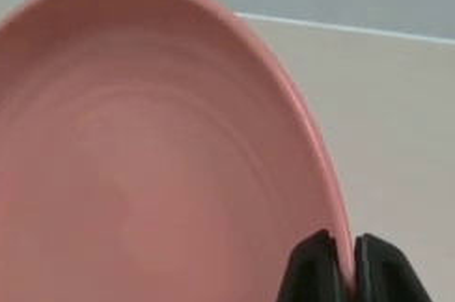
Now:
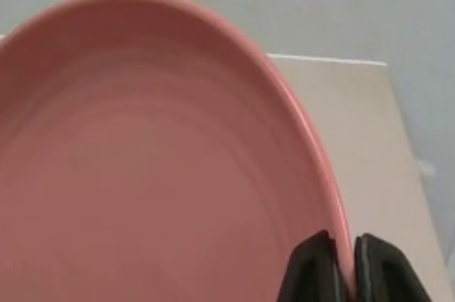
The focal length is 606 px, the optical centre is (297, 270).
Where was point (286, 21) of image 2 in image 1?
[440, 4]
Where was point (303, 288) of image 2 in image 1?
on the gripper
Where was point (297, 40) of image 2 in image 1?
[451, 25]
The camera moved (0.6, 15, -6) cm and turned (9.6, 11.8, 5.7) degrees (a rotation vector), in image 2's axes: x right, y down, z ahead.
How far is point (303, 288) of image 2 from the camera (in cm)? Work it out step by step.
Match in image 1: it moves with the camera, so can't triangulate
Depth: about 11.1 cm
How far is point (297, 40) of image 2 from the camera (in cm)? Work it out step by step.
Match in image 1: (451, 25)
Lens distortion: small
Without the rotation = (451, 25) rotated by (-9.6, -11.8, -5.7) degrees = (300, 135)
Disparity in y = 135 - 40 = 95 px
Pixels from centre = 135 - 270 = -135 px
Depth = (focal length * move down - pixels from centre * move ahead) / disparity = (606 * 15 - (-135) * (-6)) / 95 = (9090 - 810) / 95 = 8280 / 95 = 87.2 cm
